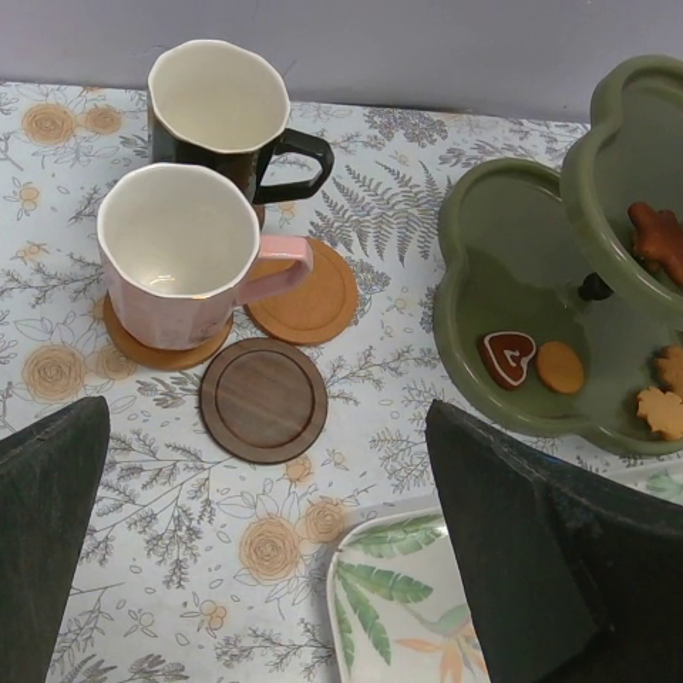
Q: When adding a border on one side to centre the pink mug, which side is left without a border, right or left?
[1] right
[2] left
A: 1
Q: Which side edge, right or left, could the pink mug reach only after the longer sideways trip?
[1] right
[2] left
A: 1
